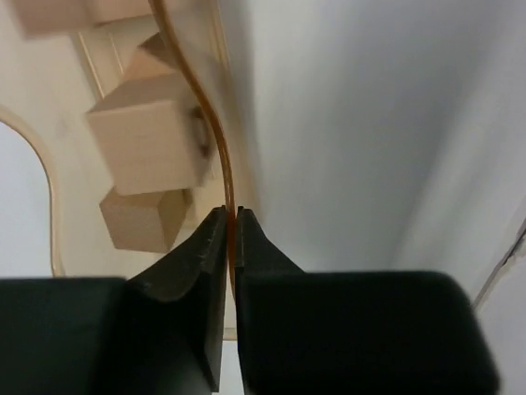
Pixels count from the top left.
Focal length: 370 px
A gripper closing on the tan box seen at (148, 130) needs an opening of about 4.2 cm.
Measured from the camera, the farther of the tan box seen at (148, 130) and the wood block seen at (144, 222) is the wood block.
